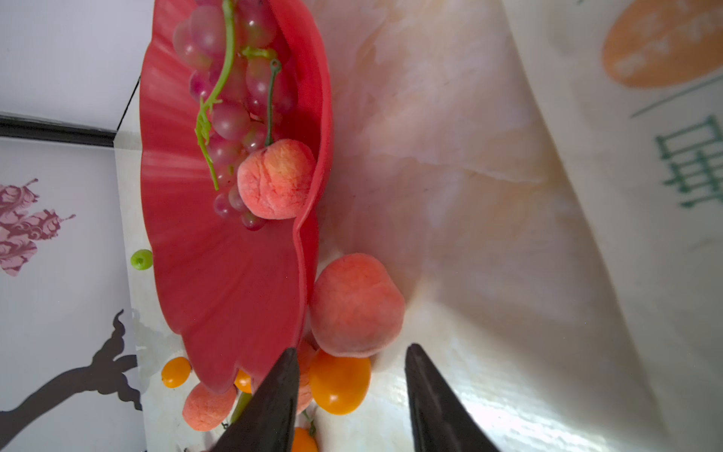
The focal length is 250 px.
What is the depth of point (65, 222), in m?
0.572
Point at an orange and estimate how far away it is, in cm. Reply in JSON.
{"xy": [340, 377], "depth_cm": 11.9}
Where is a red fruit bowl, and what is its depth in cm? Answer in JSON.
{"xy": [234, 277], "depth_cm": 21.0}
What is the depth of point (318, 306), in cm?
10.3
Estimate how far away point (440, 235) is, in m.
0.110
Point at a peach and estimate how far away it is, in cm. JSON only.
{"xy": [357, 300], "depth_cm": 10.1}
